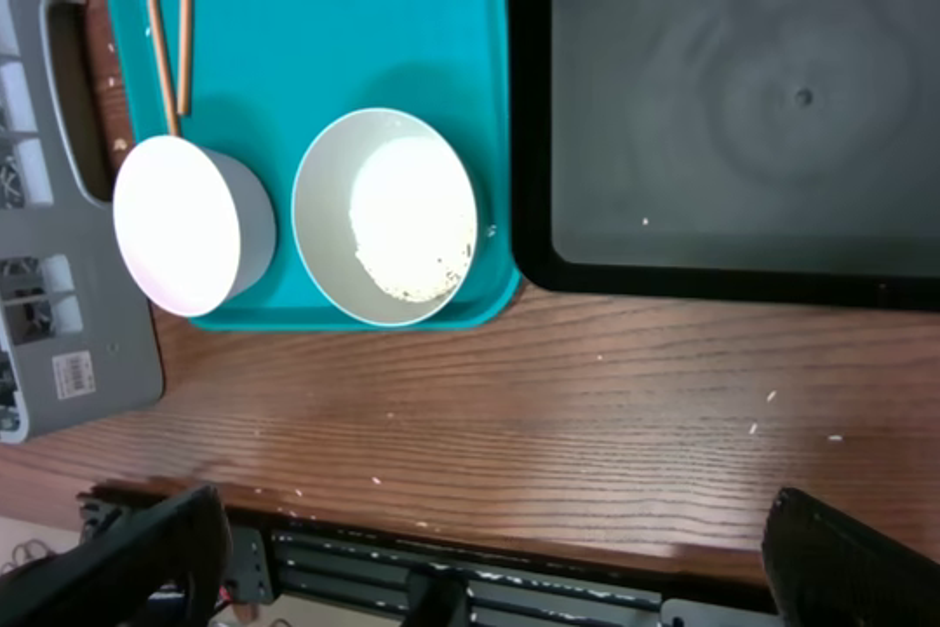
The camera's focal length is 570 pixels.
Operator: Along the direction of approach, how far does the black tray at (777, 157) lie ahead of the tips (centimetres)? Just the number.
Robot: 20.8
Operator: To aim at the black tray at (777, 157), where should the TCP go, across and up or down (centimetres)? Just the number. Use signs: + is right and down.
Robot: [13.7, -2.6]
